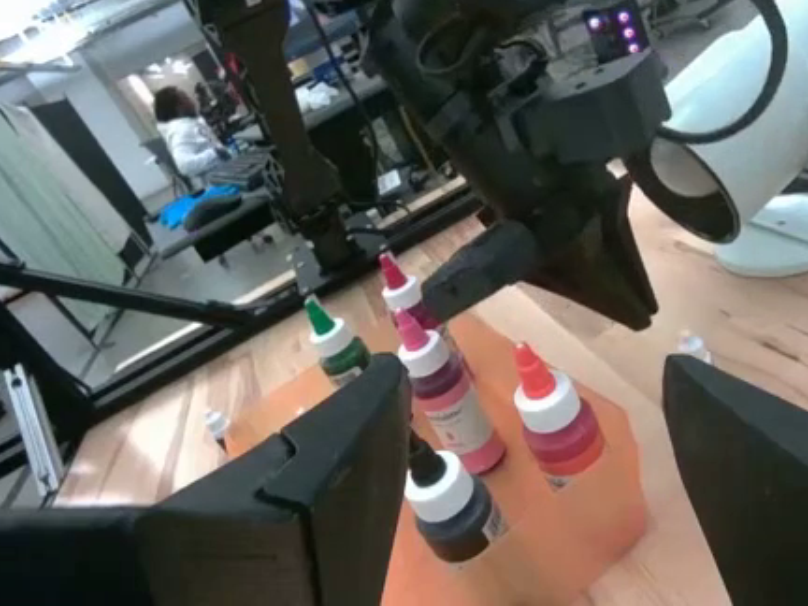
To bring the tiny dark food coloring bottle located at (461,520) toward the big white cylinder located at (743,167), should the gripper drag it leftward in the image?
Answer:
no
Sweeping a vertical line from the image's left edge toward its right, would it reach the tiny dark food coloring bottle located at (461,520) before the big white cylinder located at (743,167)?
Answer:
yes
